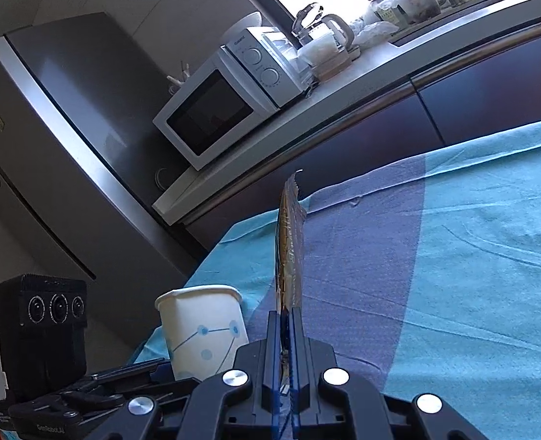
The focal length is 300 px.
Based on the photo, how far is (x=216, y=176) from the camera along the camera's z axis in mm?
725

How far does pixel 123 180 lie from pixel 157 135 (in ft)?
0.836

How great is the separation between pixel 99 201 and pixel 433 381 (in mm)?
883

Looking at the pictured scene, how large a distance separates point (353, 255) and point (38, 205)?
1.148 meters

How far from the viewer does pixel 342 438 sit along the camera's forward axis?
56 millimetres

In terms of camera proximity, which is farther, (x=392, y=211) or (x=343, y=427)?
(x=392, y=211)

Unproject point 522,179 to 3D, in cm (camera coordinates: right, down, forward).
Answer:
(19.5, -3.7, 17.2)

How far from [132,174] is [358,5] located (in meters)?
0.997

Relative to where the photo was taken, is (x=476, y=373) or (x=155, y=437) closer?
(x=155, y=437)

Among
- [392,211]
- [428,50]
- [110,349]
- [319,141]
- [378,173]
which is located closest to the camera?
[392,211]

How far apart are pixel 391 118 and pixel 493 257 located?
17.29 inches

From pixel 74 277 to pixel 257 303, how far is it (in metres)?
1.200

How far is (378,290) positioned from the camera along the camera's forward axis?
207mm

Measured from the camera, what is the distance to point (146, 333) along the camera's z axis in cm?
120.4

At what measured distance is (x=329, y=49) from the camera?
2.420ft

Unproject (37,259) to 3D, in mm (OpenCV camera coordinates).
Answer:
(-1183, 168, 1175)

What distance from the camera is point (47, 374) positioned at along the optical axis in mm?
131

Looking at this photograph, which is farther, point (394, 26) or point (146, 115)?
point (146, 115)

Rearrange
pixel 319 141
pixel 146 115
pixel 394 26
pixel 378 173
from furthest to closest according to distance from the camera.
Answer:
pixel 146 115 → pixel 394 26 → pixel 319 141 → pixel 378 173

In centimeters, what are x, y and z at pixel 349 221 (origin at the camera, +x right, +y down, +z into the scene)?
(8.2, 0.1, 30.5)

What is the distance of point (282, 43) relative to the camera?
81.4cm

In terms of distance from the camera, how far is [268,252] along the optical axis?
379 millimetres

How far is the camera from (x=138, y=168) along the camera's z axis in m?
0.887
